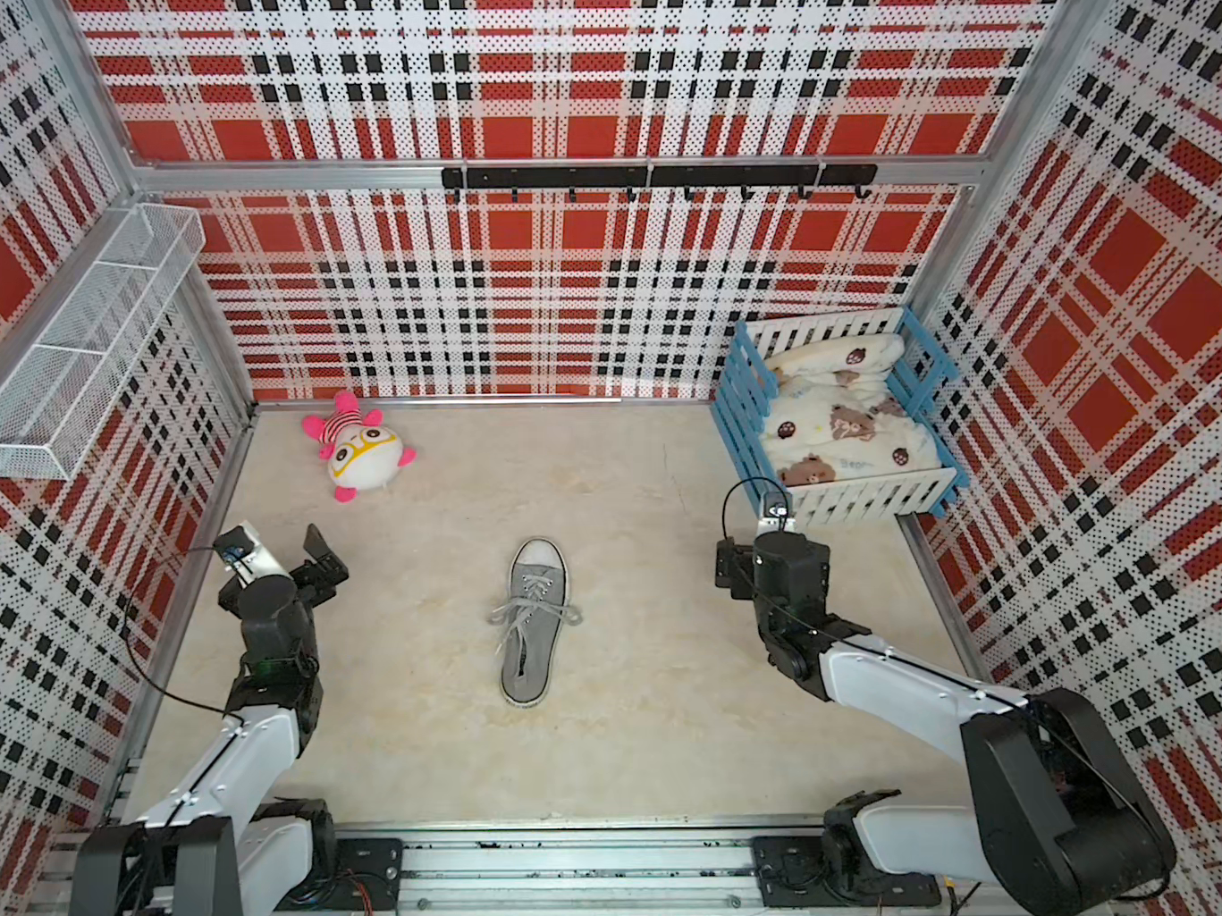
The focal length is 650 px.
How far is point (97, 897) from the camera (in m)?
0.409
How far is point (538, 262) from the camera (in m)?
1.062
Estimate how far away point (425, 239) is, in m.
1.028
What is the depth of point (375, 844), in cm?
76.7
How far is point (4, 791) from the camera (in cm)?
70.6
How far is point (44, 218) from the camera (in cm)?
76.9
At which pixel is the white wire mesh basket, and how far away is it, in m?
(29, 431), 0.690 m
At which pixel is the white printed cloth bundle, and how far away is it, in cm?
(832, 414), 105.9 cm
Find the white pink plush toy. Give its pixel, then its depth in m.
(359, 451), 1.064 m
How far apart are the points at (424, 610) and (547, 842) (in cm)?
35.0
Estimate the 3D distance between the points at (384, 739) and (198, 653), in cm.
30.4
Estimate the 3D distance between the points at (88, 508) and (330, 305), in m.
0.499
